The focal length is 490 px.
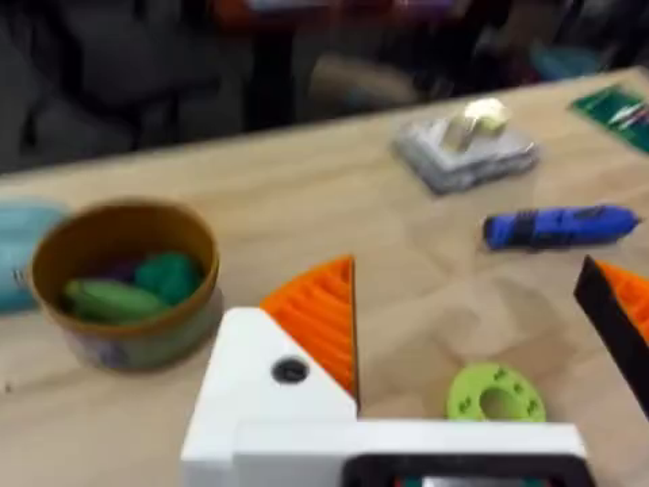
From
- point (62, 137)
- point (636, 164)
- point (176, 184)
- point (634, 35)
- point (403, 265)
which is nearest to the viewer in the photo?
point (403, 265)

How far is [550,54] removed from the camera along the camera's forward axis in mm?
2519

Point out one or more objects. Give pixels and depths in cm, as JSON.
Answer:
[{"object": "bucket", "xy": [127, 276], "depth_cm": 45.7}]

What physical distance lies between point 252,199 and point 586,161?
0.515 meters

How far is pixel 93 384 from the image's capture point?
0.438m

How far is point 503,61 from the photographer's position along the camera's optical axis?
2760 millimetres

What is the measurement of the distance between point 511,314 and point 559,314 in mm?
58

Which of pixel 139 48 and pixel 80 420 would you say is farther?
pixel 139 48

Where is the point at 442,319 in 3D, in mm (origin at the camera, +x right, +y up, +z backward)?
(127, -82, -518)

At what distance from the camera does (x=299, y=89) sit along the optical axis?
244.6cm

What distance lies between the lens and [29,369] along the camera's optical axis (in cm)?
44.1

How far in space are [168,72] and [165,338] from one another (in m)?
1.332

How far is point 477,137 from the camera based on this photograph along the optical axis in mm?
692

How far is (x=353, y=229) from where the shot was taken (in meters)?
0.592

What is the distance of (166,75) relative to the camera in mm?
1532

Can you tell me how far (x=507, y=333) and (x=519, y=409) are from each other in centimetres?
9.5

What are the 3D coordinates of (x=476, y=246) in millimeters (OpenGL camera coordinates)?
(187, -4, -595)

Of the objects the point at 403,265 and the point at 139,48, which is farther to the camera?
the point at 139,48
